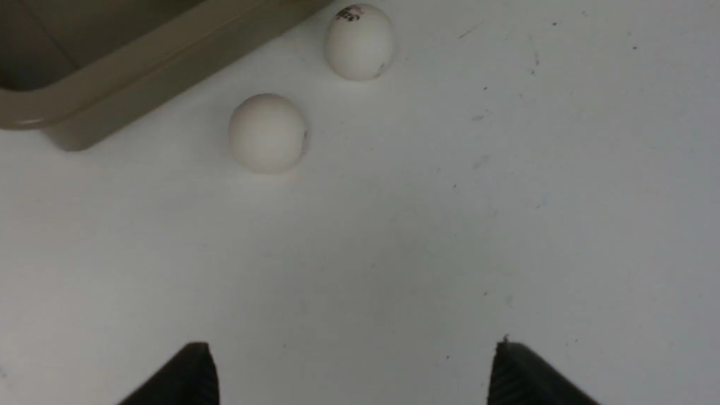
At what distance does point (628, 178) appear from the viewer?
1.258 feet

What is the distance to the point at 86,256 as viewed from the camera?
28.9 centimetres

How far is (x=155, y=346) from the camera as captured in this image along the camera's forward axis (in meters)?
0.28

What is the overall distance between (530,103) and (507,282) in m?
0.12

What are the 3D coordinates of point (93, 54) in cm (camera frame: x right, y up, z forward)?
(-14.0, 7.7, 33.3)

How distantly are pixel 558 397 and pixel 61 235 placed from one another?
25.9 cm

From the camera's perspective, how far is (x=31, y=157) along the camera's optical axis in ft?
0.99

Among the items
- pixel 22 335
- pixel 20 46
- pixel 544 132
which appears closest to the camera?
pixel 22 335

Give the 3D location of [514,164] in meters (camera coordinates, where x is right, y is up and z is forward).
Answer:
(0.088, 0.021, 0.368)

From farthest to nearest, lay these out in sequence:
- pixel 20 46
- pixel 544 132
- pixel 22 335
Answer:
pixel 544 132 → pixel 20 46 → pixel 22 335

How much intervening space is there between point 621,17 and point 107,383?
38.6cm

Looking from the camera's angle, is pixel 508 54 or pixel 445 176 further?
pixel 508 54

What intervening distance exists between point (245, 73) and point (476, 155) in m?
0.14

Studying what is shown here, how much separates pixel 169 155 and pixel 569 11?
27.7 cm

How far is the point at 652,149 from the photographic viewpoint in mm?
396

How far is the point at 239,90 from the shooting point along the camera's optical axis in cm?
34.6

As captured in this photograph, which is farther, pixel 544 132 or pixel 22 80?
pixel 544 132

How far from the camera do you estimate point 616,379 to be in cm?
32.7

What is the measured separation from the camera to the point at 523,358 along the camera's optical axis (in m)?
0.11

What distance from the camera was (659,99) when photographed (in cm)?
41.4

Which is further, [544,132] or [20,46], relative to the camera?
[544,132]

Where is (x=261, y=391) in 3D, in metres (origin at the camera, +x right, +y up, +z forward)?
(-0.044, -0.086, 0.282)

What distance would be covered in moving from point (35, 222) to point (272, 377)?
0.429 ft
